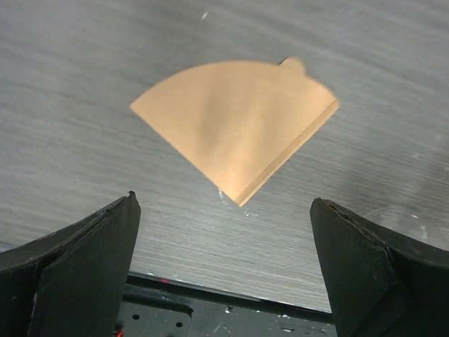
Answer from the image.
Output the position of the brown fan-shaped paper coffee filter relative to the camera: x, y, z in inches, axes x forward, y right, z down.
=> [9.2, 0.0, -1.3]
